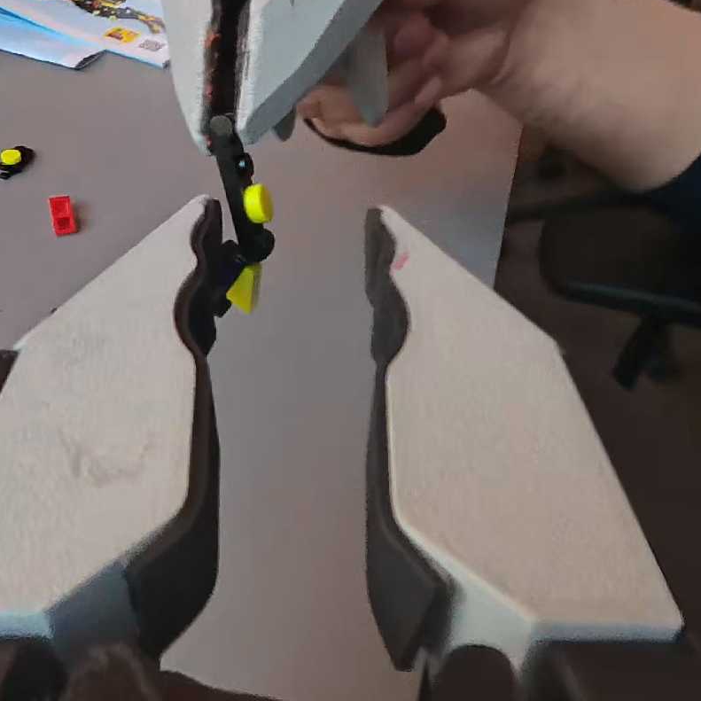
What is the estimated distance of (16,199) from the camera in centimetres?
27.8

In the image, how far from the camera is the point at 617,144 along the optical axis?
12.64 inches

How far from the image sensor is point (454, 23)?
238mm

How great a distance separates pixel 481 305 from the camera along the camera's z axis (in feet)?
0.34

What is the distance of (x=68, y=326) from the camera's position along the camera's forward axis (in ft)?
0.31

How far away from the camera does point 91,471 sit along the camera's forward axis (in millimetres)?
77

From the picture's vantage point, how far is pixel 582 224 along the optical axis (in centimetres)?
41.0

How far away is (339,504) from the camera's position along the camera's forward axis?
210mm
